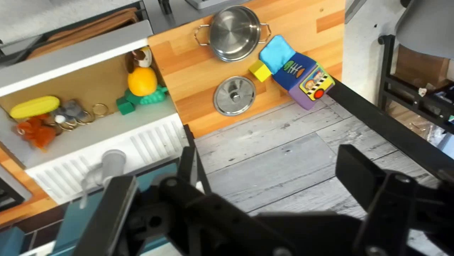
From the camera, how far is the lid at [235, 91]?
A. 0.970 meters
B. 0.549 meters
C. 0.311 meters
B. 0.549 meters
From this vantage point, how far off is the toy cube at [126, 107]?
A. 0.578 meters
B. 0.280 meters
A. 0.578 meters
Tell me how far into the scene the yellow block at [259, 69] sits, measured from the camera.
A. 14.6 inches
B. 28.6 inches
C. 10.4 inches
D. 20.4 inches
D. 20.4 inches
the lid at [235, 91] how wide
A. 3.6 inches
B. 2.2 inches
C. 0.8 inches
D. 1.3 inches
A. 3.6 inches
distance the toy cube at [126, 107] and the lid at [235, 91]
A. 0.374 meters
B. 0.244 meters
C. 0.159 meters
B. 0.244 meters
